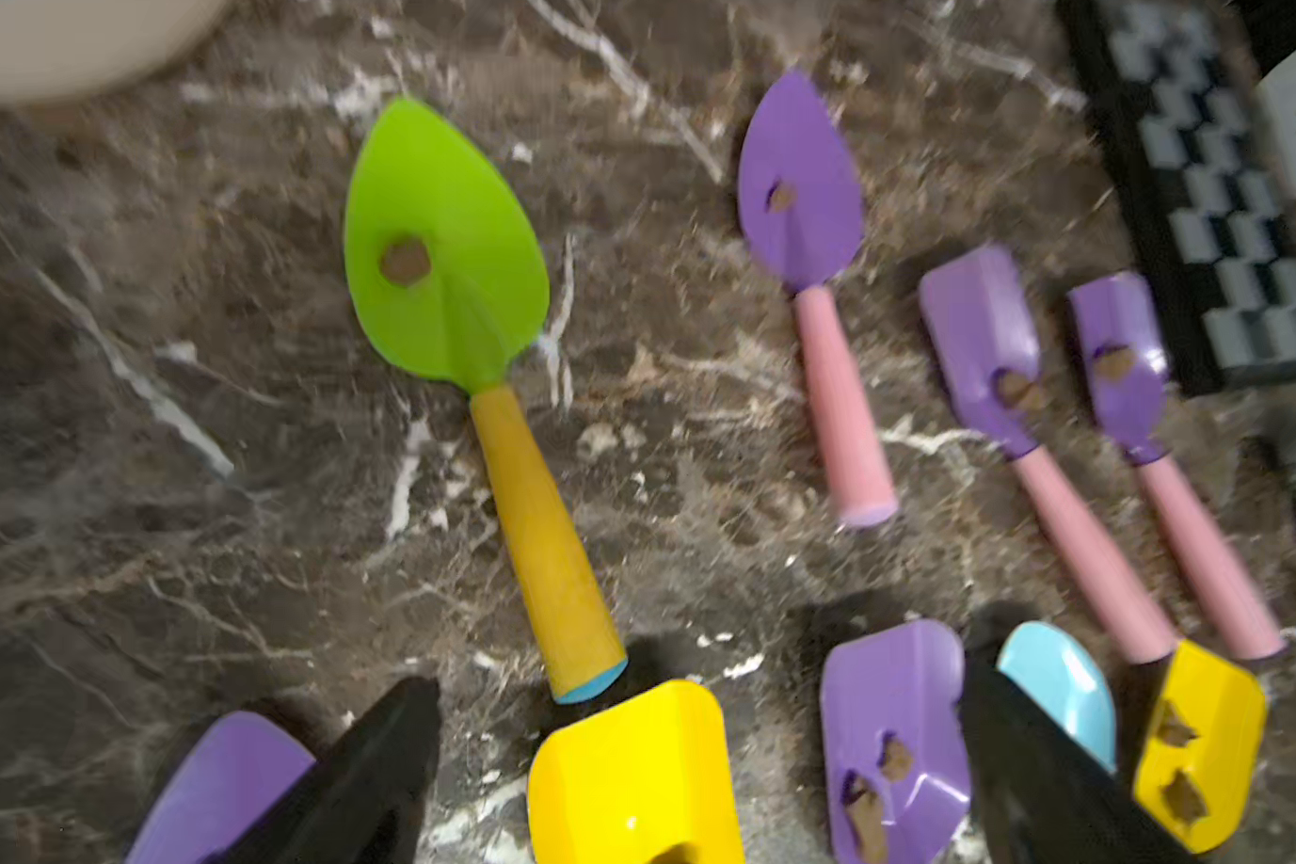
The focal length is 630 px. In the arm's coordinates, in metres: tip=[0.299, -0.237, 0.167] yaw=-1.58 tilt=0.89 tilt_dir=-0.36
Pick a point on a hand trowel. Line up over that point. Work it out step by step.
Hand trowel: pixel (445, 261)
Where the gripper would land: (541, 641)
Offset right in the image ≈ -0.043 m
Offset up in the image ≈ 0.129 m
Image right, in the arm's axes = (cos(yaw), sin(yaw)) = (cos(-1.58), sin(-1.58)) = (-0.009, -1.000)
Image up, in the arm's axes = (-sin(yaw), cos(yaw)) = (1.000, -0.009)
Move = offset right · image right + offset up · image up = -0.043 · (-0.009, -1.000) + 0.129 · (1.000, -0.009) = (0.129, 0.042) m
Goal = tip + move = (0.299, -0.237) + (0.129, 0.042) = (0.428, -0.195) m
Length of the move = √(0.129² + 0.042²) = 0.136 m
Already lined up (within 0.02 m)? 0.136 ≥ 0.02, so no
